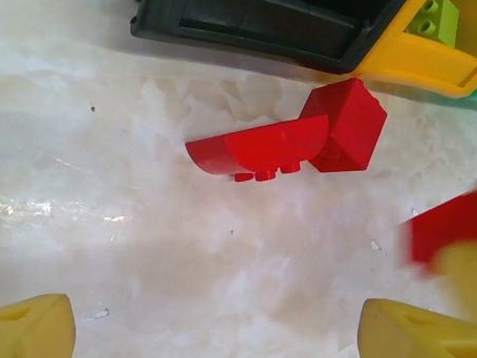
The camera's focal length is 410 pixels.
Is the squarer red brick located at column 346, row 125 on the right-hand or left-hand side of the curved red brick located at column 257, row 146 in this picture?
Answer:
Right
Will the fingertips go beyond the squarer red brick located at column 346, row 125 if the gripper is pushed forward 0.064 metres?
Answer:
No
